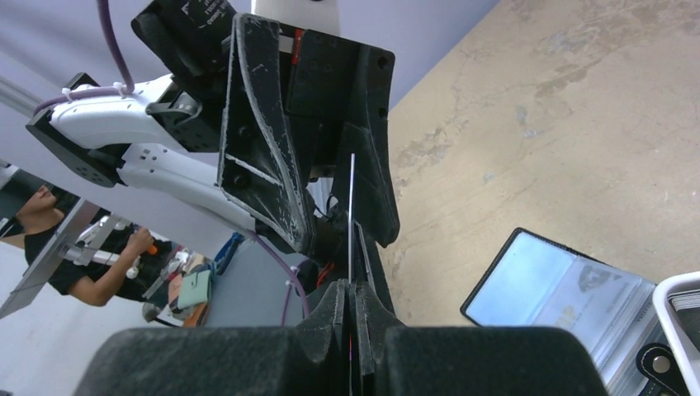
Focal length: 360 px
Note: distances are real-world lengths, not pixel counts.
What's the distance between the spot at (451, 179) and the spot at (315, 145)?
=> Around 29.6 centimeters, point to point.
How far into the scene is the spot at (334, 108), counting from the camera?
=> About 22.9 centimeters.
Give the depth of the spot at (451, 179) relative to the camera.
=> 48.5 centimeters.
